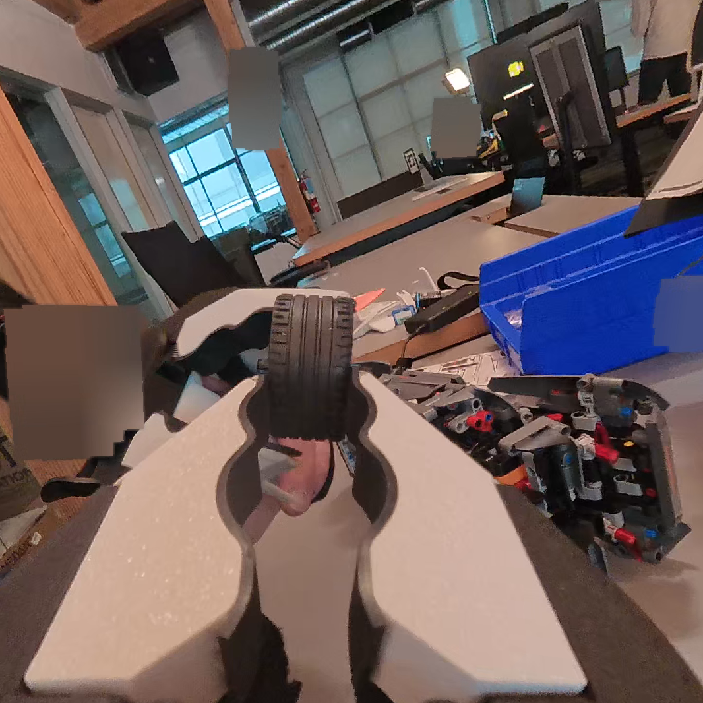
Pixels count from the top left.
[request] Assess if the wheel near (311, 365) is at a larger distance from the camera than the surface at (201, 591).
Options: No | Yes
[reply] Yes
[request] I'd like the distance from the camera to the surface at (603, 242).
Options: 327 mm | 701 mm | 153 mm
[reply] 701 mm
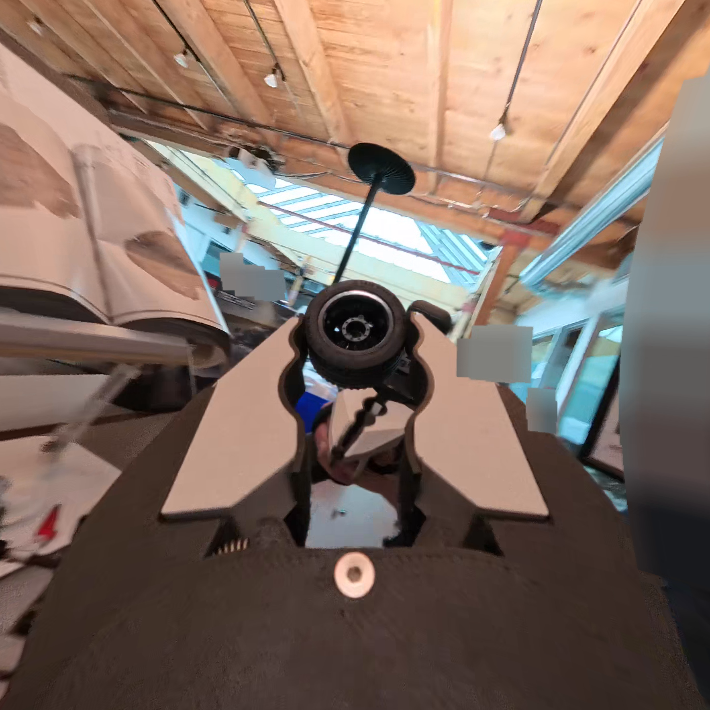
[request] Assess if the black Lego wheel near (353, 330) is at a larger distance from the camera than the surface at (550, 72).
Options: Yes | No
[reply] No
[request] I'd like the distance from the camera to the open instruction book near (76, 232).
Options: 254 mm | 525 mm | 365 mm
[reply] 254 mm
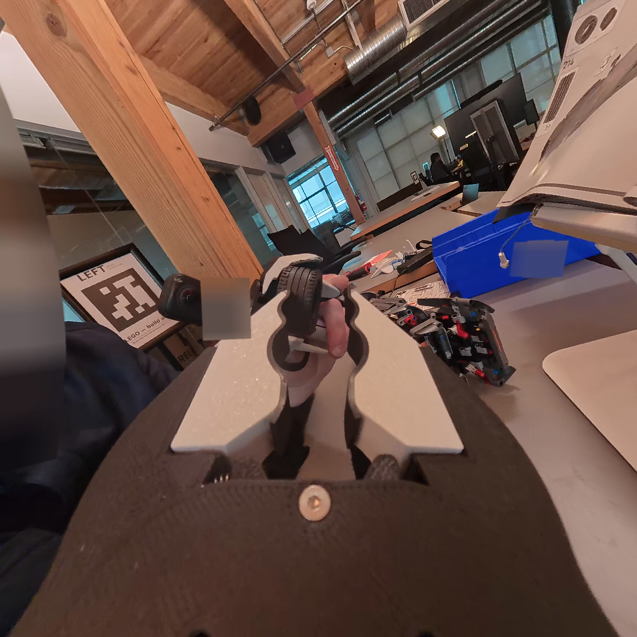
[request] Assess if the model near (458, 337) is at a larger distance from the camera than the surface at (337, 96).
Options: No | Yes
[reply] No
[request] I'd like the distance from the camera to the surface at (369, 63).
Options: 3745 mm | 8096 mm
[reply] 3745 mm
